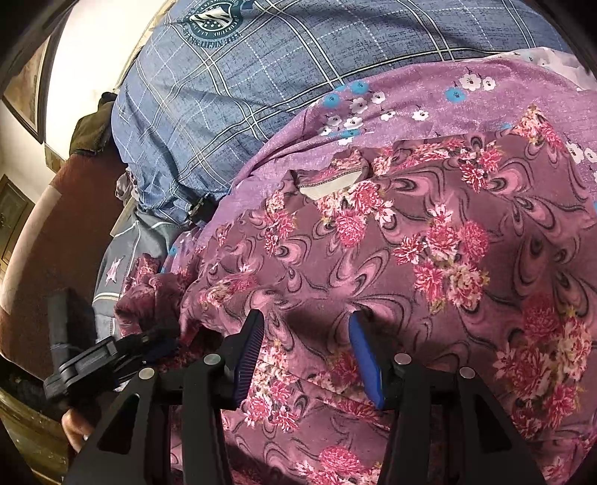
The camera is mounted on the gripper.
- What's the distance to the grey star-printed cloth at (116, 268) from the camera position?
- 44.2 cm
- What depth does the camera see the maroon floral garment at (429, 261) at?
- 11.6 cm
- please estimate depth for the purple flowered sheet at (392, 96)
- 21.4 cm
